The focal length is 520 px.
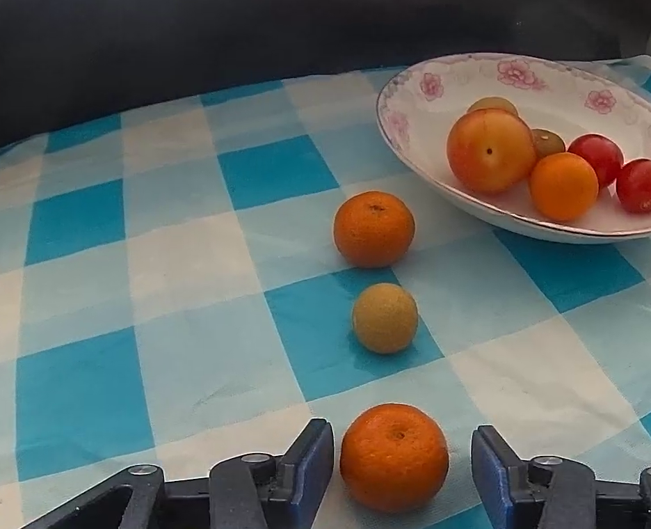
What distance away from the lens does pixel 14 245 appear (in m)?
0.23

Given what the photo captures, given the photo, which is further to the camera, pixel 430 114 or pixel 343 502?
pixel 430 114

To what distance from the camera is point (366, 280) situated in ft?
0.69

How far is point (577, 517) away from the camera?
0.238ft

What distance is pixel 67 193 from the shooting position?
261 millimetres

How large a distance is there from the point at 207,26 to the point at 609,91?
25.3 cm

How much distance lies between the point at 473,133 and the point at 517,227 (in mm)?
50

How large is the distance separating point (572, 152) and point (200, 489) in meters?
0.22

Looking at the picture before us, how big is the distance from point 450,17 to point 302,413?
28.8cm

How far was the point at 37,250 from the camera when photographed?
0.23m

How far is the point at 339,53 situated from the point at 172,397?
0.25 meters

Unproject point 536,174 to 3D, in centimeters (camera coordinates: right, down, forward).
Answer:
(9.2, -4.2, 21.4)

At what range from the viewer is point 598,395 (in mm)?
165

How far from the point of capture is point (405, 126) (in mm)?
259

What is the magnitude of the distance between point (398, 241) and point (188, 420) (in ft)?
0.34

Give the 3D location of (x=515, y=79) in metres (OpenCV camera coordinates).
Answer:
(0.117, -0.121, 0.300)

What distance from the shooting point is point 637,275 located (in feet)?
0.68

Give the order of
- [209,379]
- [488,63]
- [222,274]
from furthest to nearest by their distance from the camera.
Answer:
[488,63], [222,274], [209,379]

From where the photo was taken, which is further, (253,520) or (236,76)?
(236,76)

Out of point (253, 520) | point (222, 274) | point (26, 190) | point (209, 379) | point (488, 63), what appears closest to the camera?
point (253, 520)

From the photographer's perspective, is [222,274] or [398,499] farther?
[222,274]

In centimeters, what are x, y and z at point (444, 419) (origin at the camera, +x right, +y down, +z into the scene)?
(3.9, 5.2, 16.4)

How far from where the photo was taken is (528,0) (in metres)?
0.32
